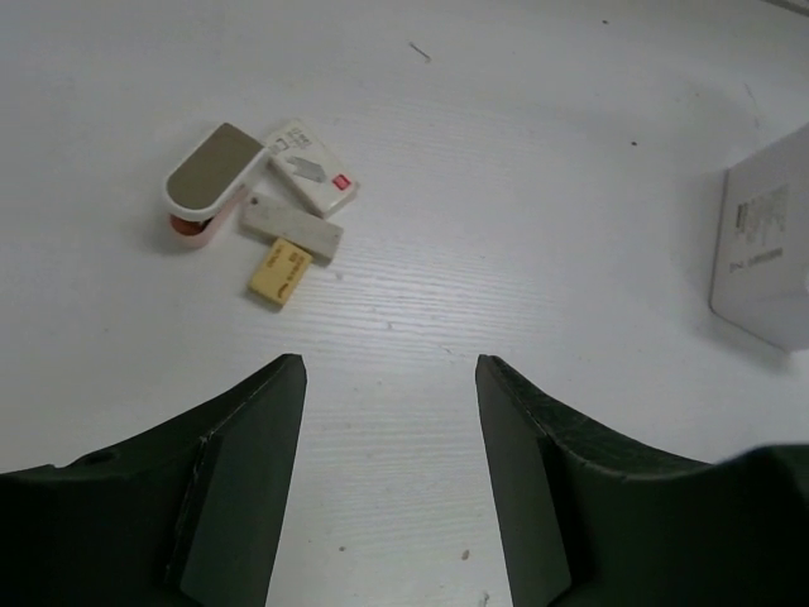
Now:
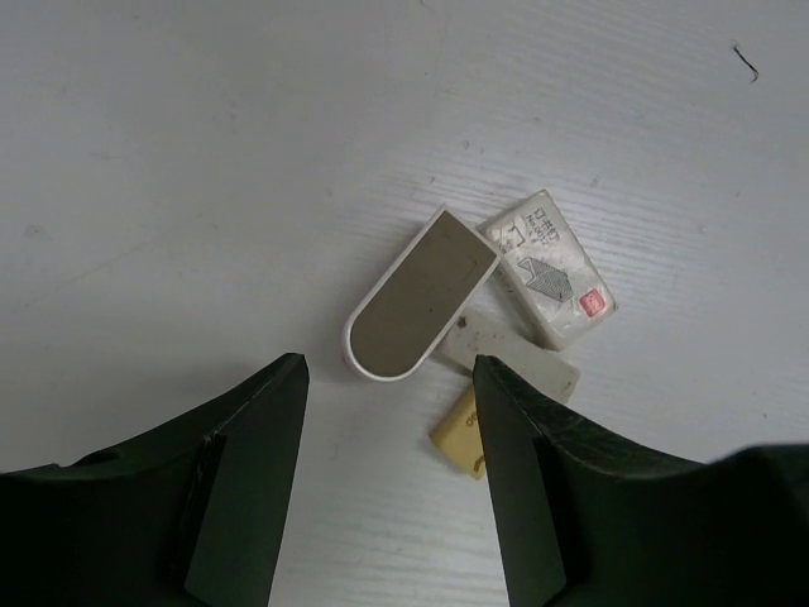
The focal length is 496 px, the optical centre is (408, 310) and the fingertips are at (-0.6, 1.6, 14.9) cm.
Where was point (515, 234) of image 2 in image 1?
[281, 143]
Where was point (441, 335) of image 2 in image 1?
[233, 185]
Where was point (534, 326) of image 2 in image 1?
[305, 203]
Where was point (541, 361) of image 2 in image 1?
[314, 222]
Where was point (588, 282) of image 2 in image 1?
[336, 170]
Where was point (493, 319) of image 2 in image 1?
[276, 199]
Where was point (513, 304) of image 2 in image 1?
[288, 189]
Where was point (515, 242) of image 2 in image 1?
[281, 147]
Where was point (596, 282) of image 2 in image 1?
[341, 170]
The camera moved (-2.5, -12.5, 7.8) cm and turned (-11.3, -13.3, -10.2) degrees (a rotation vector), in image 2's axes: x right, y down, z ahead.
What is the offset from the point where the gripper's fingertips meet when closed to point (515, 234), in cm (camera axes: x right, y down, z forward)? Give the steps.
In image 1: (281, 143)
Lens distortion: small
Corrected for the turn = (281, 143) rotated by (11.3, 13.3, 10.2) degrees = (435, 20)
Parallax in y = 20 − 234 = -214 px
Pixels from centre = 20 − 310 = -290 px
Depth = (focal length × move down − pixels from centre × move ahead) ÷ parallax = (496 × (-12.5) − (-290) × 7.8) ÷ (-214) = (-6200 − (-2262)) ÷ (-214) = -3938 ÷ (-214) = 18.4 cm
Right of the camera = (x − centre x) × depth ÷ focal length = (515 − 408) × 18.4 ÷ 496 = 4.0 cm
Down from the camera = (y − centre y) × depth ÷ focal length = (234 − 310) × 18.4 ÷ 496 = -2.8 cm
Offset = (right, down, depth) − fingertips = (4.0, -2.8, 18.4) − (-0.6, 1.6, 14.9) = (4.6, -4.4, 3.5) cm
If I closed now, would that point be between the fingertips? no
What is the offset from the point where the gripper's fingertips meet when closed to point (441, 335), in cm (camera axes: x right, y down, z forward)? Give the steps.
In image 1: (233, 185)
Lens distortion: small
Corrected for the turn = (233, 185) rotated by (11.3, 13.3, 10.2) degrees = (380, 63)
Parallax in y = 63 − 335 = -272 px
Pixels from centre = 63 − 310 = -247 px
Depth = (focal length × move down − pixels from centre × move ahead) ÷ parallax = (496 × (-12.5) − (-247) × 7.8) ÷ (-272) = (-6200 − (-1926.6)) ÷ (-272) = -4273.4 ÷ (-272) = 15.7 cm
Right of the camera = (x − centre x) × depth ÷ focal length = (441 − 408) × 15.7 ÷ 496 = 1.0 cm
Down from the camera = (y − centre y) × depth ÷ focal length = (335 − 310) × 15.7 ÷ 496 = 0.8 cm
Offset = (right, down, depth) − fingertips = (1.0, 0.8, 15.7) − (-0.6, 1.6, 14.9) = (1.6, -0.8, 0.8) cm
If I closed now, would that point be between the fingertips? maybe
